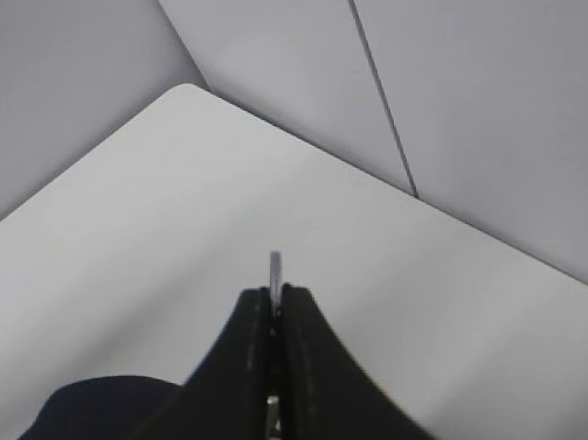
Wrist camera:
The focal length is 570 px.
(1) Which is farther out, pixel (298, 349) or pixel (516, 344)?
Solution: pixel (516, 344)
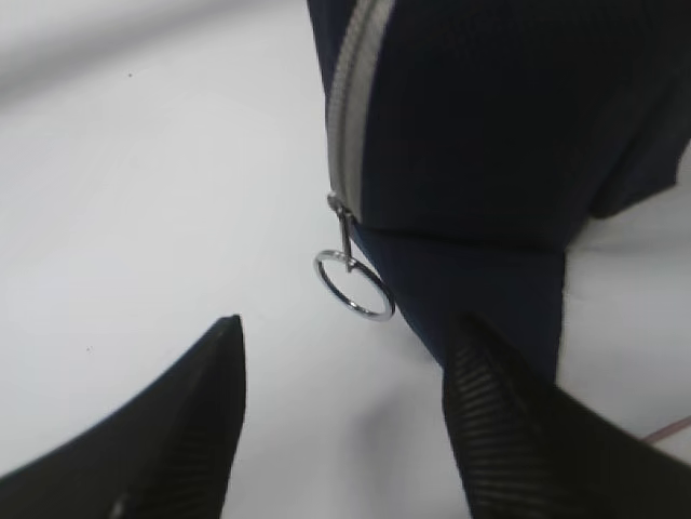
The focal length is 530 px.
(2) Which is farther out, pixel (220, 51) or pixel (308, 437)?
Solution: pixel (220, 51)
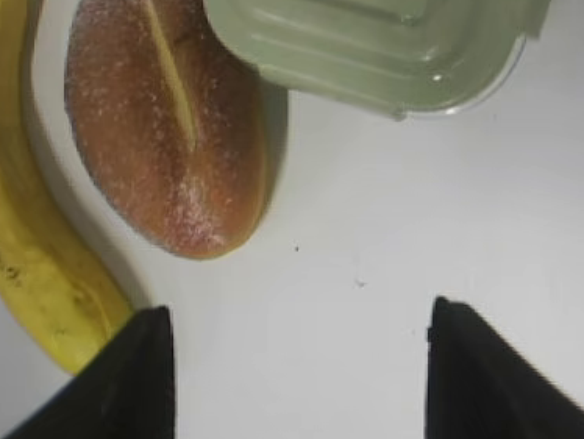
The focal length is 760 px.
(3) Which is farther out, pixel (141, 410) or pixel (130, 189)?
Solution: pixel (130, 189)
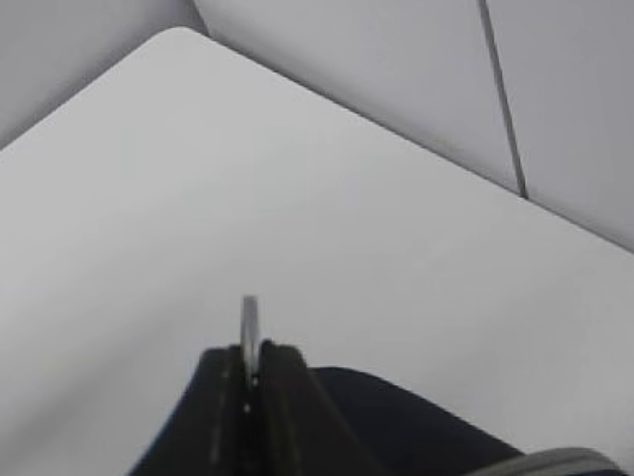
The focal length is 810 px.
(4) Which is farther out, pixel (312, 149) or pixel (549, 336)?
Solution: pixel (312, 149)
